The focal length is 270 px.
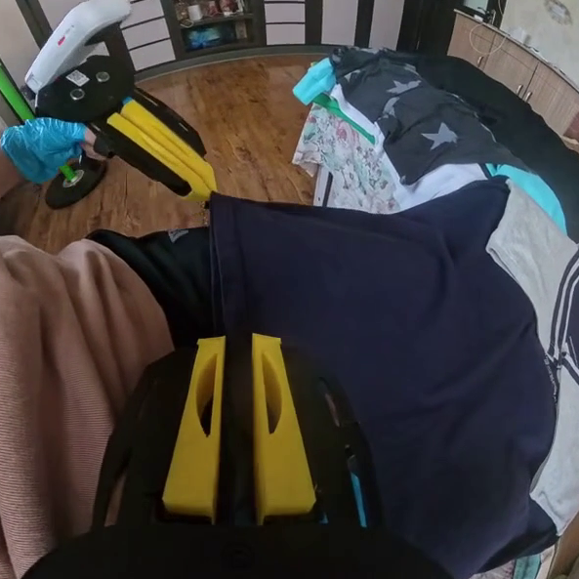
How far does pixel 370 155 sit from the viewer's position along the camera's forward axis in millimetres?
826

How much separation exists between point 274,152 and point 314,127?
86.5 centimetres

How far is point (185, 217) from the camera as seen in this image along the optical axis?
1.569 metres

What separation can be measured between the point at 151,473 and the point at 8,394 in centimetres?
10.7

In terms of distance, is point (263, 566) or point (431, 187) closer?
point (263, 566)

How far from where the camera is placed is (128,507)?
1.64 inches

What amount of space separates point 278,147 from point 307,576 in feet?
7.314

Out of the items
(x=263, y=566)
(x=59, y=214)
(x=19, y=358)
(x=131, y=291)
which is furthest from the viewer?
(x=59, y=214)

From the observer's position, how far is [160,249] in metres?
0.318

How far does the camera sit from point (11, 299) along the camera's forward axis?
105 mm

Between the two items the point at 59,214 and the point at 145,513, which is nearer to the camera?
the point at 145,513

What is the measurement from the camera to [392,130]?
2.225 feet

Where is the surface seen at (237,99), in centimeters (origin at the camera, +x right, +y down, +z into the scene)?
(-42.1, -192.6, 239.5)

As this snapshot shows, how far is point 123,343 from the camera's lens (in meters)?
0.176

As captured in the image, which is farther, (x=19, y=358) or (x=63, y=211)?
(x=63, y=211)

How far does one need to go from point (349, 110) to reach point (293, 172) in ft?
3.452

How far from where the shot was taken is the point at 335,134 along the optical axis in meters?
0.993

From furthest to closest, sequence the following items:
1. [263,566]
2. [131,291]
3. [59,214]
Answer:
[59,214], [131,291], [263,566]

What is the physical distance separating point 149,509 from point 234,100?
307.7cm

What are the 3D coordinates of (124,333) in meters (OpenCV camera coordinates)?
(-0.127, 0.030, 0.182)

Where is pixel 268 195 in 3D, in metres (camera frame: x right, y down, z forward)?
(-0.114, -0.591, 1.687)

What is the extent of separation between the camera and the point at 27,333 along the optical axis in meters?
0.107

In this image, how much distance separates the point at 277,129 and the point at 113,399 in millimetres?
2404
